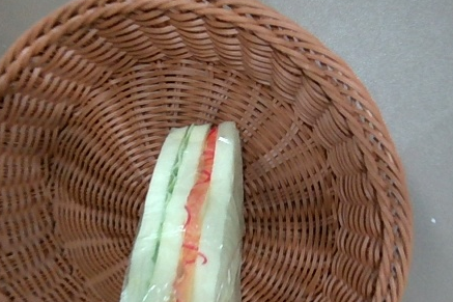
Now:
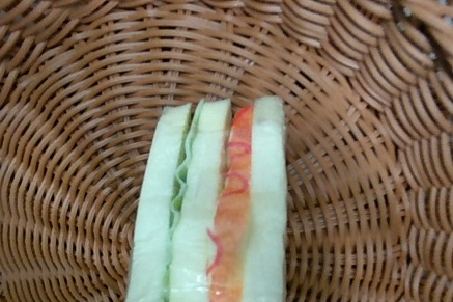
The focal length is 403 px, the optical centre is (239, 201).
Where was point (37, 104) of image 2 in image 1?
[87, 126]
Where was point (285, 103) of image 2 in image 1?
[248, 123]
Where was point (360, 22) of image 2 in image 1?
[286, 75]
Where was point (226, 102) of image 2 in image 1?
[207, 125]
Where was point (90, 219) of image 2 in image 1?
[124, 203]
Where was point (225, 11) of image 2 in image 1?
[207, 63]
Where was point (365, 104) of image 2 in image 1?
[301, 121]
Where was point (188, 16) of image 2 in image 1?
[183, 67]
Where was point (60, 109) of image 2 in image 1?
[102, 130]
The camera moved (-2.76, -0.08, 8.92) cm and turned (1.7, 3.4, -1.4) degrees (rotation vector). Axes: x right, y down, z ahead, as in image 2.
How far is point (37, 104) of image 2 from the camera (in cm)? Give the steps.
Match in image 1: (87, 126)
Lens distortion: small
With the camera's turn undone = (87, 126) rotated by (-1.7, -3.4, 1.4) degrees = (62, 133)
Shift in y = 133 - 104 = 29 px
Pixels from centre = 133 - 201 = -68 px
Depth = (focal length * move down - pixels from centre * move ahead) / shift = (403 * (-0.08) - (-68) * 8.92) / 29 = (-32.24 - (-606.56)) / 29 = 574.32 / 29 = 19.8 cm
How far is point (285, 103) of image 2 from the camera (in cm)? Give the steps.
Match in image 1: (248, 123)
Lens distortion: small
With the camera's turn undone = (248, 123) rotated by (-1.7, -3.4, 1.4) degrees = (226, 135)
Shift in x = 226 - 285 = -59 px
Pixels from centre = 226 - 239 = -13 px
Depth = (focal length * move right - pixels from centre * move ahead) / shift = (403 * (-2.76) - (-13) * 8.92) / (-59) = (-1112.28 - (-115.96)) / (-59) = -996.32 / (-59) = 16.9 cm
